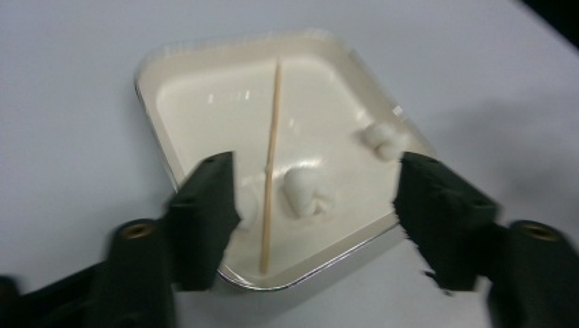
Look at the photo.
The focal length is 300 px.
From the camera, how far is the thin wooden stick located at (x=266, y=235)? 15 centimetres, roughly.
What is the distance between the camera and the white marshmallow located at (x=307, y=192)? 15 centimetres or so.
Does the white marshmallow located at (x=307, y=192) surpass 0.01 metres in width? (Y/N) Y
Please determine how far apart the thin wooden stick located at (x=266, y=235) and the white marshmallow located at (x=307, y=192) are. Straight line: 3 centimetres.
